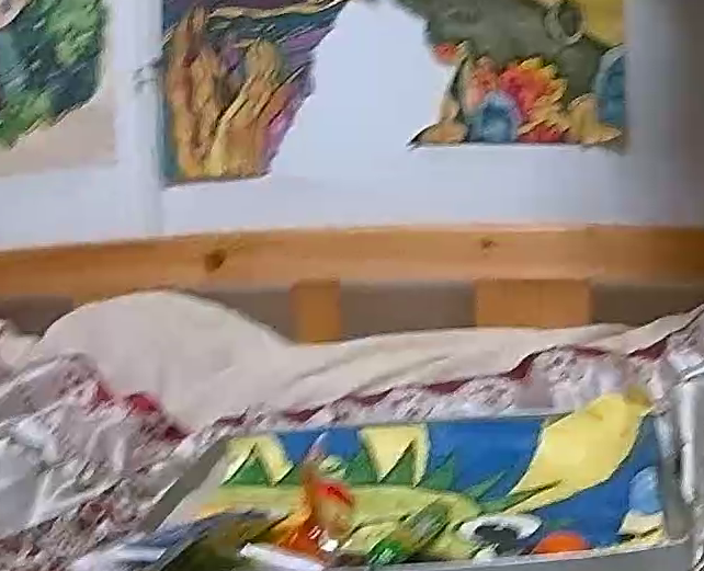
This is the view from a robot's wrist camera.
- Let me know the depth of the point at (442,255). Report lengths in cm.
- 84.2 cm
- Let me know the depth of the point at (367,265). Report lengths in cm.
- 85.3 cm
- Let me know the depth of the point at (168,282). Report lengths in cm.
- 88.1 cm
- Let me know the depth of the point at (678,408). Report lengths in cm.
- 58.9 cm
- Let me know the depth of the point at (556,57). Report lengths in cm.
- 86.3 cm
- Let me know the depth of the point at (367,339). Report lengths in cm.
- 80.6 cm
